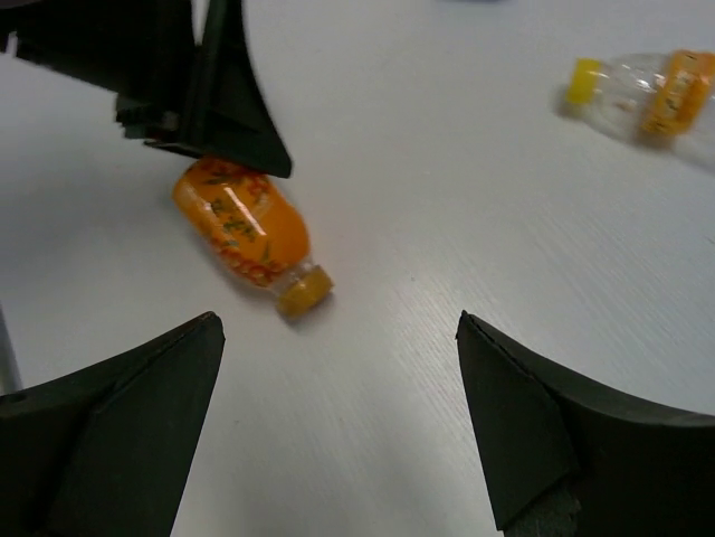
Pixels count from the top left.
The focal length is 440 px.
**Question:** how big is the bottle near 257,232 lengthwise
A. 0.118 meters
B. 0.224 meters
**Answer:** A

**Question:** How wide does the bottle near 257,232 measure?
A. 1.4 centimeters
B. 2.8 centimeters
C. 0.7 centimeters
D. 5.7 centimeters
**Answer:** D

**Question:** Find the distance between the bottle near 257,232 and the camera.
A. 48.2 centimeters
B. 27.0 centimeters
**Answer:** B

